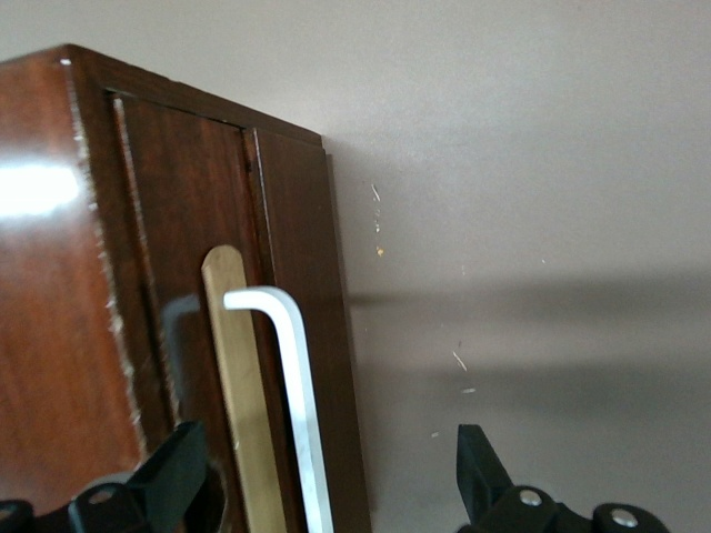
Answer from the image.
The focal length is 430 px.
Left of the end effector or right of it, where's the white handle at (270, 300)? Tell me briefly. The white handle at (270, 300) lies to the gripper's left.
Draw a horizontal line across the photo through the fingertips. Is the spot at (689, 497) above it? No.
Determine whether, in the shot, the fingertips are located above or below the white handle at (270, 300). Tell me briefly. In the shot, the fingertips are below the white handle at (270, 300).
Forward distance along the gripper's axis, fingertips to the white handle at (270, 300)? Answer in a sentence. Ignoring sideways offset, the white handle at (270, 300) is ahead of the fingertips along the gripper's pointing direction by 2.2 centimeters.
